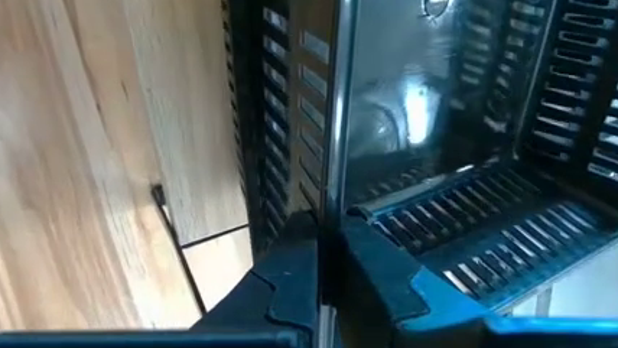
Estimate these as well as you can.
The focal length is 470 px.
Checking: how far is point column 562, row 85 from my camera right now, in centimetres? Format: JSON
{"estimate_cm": 19.9}

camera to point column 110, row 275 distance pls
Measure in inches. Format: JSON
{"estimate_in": 9.3}

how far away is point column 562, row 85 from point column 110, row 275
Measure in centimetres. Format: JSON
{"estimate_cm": 22.9}

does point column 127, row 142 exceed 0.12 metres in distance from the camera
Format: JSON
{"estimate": true}

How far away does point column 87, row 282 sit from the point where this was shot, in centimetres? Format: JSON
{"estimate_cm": 23.2}

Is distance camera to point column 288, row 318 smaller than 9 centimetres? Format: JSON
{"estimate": true}

